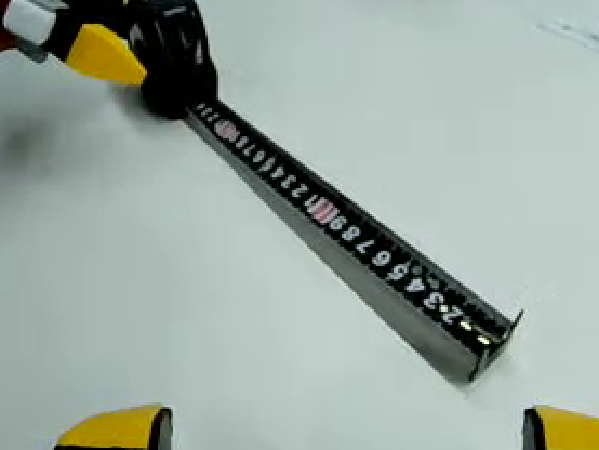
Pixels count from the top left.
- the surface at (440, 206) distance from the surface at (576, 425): 14.9 centimeters.
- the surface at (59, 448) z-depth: 8.1 centimeters.
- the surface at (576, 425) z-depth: 8.2 centimeters.
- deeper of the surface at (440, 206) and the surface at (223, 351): The surface at (440, 206).
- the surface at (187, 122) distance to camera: 30.2 centimeters.
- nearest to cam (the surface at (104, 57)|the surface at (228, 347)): The surface at (228, 347).
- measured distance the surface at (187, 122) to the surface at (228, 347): 18.2 centimeters.
